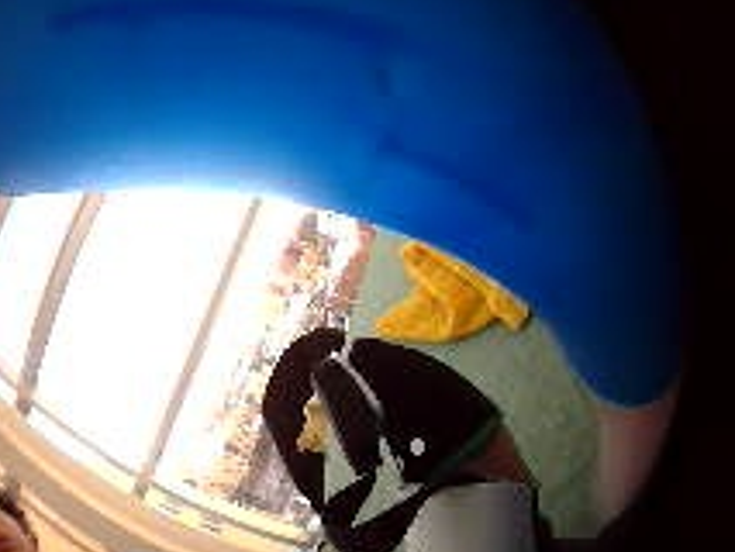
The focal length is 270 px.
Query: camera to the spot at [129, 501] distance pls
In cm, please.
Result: 67.1
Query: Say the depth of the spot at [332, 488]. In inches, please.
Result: 13.6
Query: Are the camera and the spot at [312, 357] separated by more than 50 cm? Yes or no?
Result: Yes.
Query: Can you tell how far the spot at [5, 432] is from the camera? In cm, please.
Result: 31.4
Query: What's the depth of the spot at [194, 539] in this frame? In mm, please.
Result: 741
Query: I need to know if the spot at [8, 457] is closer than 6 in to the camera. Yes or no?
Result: No.
